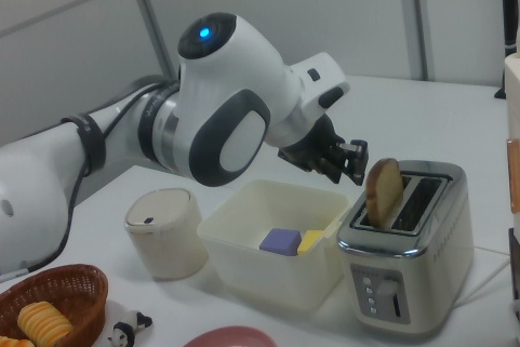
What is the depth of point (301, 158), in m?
0.843
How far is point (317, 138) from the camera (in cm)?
82.2
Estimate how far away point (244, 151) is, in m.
0.708
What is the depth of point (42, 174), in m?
0.568
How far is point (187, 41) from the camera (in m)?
0.689
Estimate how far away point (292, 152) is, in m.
0.833
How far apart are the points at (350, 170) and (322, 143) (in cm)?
9.1
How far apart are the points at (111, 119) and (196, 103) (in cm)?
11.0
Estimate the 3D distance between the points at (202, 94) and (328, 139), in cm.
21.2
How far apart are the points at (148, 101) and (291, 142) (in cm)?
17.6
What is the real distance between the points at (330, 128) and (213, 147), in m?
0.209
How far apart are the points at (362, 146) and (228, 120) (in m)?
0.235
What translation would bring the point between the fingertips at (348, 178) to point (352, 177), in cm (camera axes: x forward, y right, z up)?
-3.8, 0.3, 0.0
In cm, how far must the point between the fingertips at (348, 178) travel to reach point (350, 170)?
5.9
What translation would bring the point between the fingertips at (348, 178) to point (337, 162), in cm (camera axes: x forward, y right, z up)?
-6.3, -2.0, 2.0
